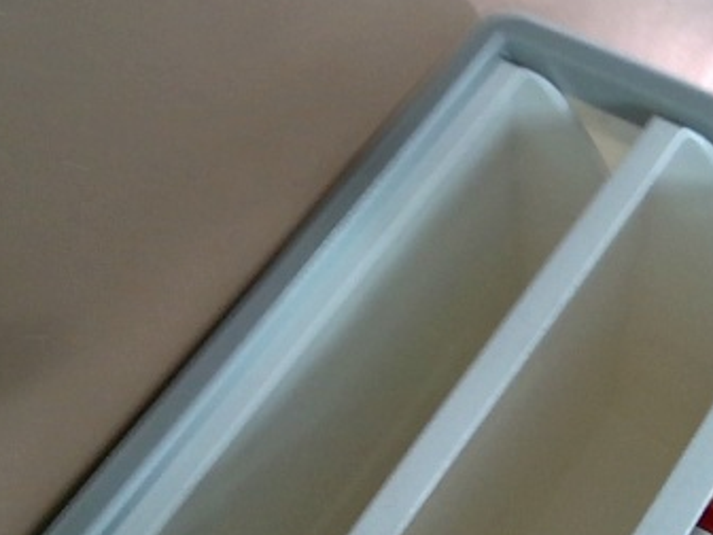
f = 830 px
how far away is the spot at column 35, row 151 from the camera in this shot
Roughly is fine.
192 mm.
how far away is the spot at column 147, row 18 from the camera in this shot
Roughly is fine.
198 mm.
how far away is the spot at column 198, row 270 from the camera in this shot
Roughly is fine.
262 mm.
how far away is the spot at column 238, row 336 from the camera in this shot
Roughly is fine.
280 mm.
how far away is the spot at column 344, row 187 from the camera in this shot
Roughly is fine.
297 mm.
how far away is the spot at column 60, row 423 from the camera in this shot
Roughly is fine.
247 mm.
The spot at column 230, row 497 is how far from the camera? Roughly is fine.
It's 276 mm away.
How much distance lies between the spot at column 35, row 151 and the spot at column 344, row 187, point to point? Roughly is fine.
Best guess: 126 mm.
